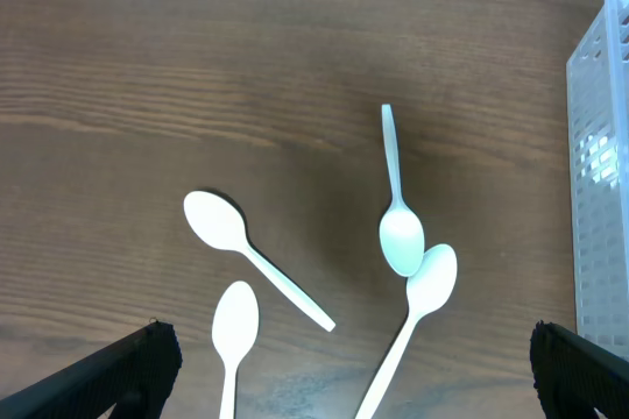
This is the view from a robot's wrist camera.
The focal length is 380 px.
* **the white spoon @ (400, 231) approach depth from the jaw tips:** 8.2 inches
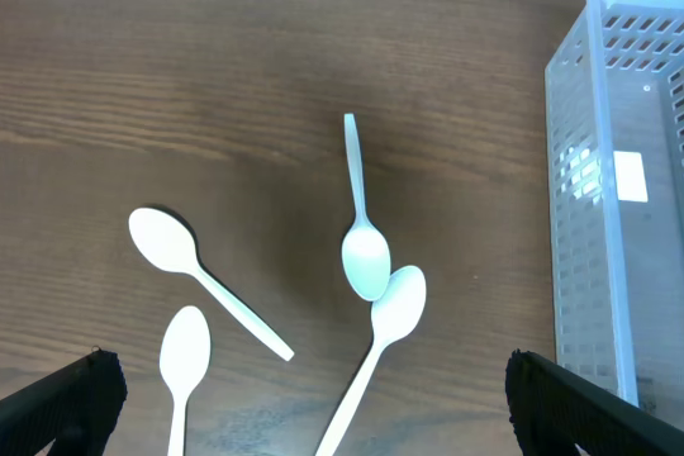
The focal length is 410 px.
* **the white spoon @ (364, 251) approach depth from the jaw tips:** 8.2 inches
